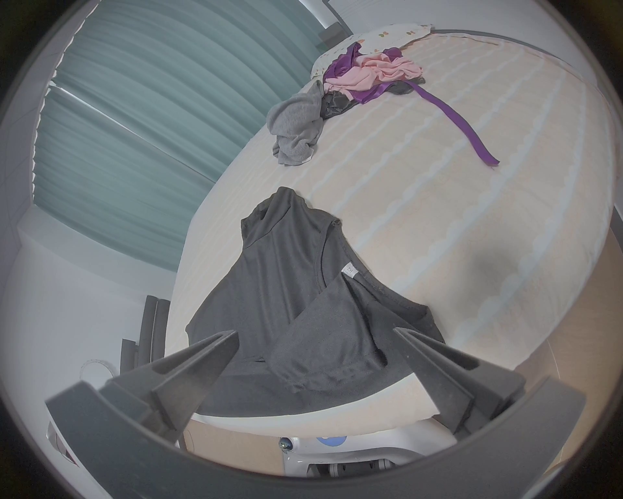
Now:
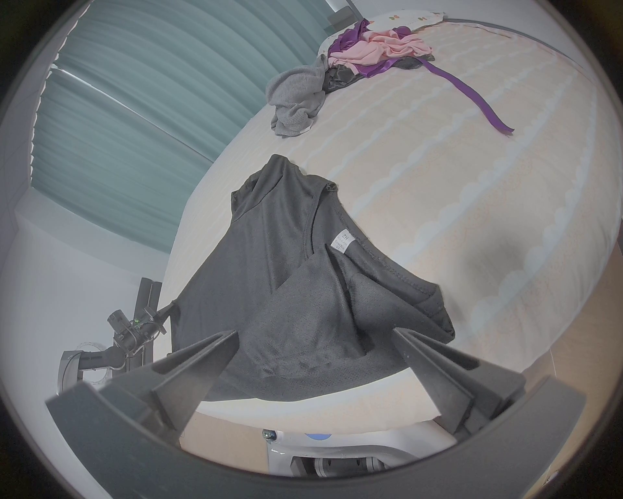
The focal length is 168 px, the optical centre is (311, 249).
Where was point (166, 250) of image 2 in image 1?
[172, 268]
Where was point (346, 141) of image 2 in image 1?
[346, 175]
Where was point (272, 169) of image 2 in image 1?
[280, 201]
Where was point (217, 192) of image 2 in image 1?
[224, 215]
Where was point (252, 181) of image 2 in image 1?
[261, 210]
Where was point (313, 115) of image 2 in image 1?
[313, 144]
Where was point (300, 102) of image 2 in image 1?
[300, 133]
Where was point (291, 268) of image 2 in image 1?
[305, 296]
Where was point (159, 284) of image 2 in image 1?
[165, 302]
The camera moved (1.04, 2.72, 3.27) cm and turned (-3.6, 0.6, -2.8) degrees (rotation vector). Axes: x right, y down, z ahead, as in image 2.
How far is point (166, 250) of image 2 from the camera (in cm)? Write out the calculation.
In image 1: (172, 268)
Lens distortion: too large to triangulate
Depth by eye ≈ 205.1 cm
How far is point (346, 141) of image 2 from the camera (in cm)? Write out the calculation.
In image 1: (346, 175)
Lens distortion: too large to triangulate
Depth by eye ≈ 23.3 cm
